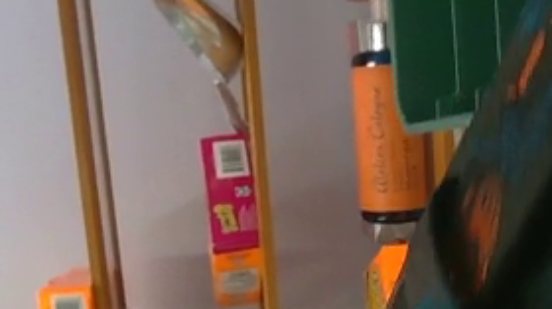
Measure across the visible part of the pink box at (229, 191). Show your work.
Real span ≈ 9.9 cm
Edge pixels: (224, 136), (235, 250)
Apparent span = √((235 - 224)² + (250 - 136)²) = 115 px
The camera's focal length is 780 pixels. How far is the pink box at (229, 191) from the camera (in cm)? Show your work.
Distance = focal length × real span / apparent span = 780 × 9.9 / 115 = 67.1 cm
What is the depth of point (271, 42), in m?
0.806
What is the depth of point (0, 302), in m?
0.786
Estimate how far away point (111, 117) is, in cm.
78.6
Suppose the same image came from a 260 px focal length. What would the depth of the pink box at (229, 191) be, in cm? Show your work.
Distance = focal length × real span / apparent span = 260 × 9.9 / 115 = 22.4 cm
